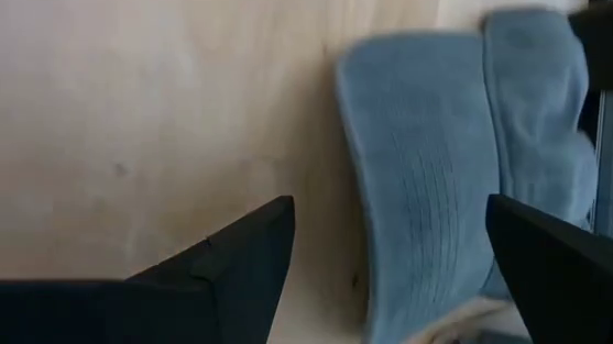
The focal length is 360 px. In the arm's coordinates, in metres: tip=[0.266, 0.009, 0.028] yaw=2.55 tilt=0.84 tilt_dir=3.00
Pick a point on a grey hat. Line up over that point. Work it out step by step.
Grey hat: at (460, 101)
Where the gripper would land: (302, 193)
Offset right in the image ≈ 0.056 m
Offset up in the image ≈ 0.037 m
Image right, in the arm's axes = (cos(yaw), sin(yaw)) = (cos(2.55), sin(2.55)) = (-0.830, 0.558)
Image up, in the arm's axes = (-sin(yaw), cos(yaw)) = (-0.558, -0.830)
Move = offset right * image right + offset up * image up = 0.056 * (-0.830, 0.558) + 0.037 * (-0.558, -0.830) = (-0.067, 0.001) m
New position = tip + move = (0.266, 0.009) + (-0.067, 0.001) = (0.199, 0.010) m
Distance to move = sqrt((-0.067)^2 + 0.001^2) = 0.067 m
Lined up before moving (within 0.02 m)? 0.067 >= 0.02, so no
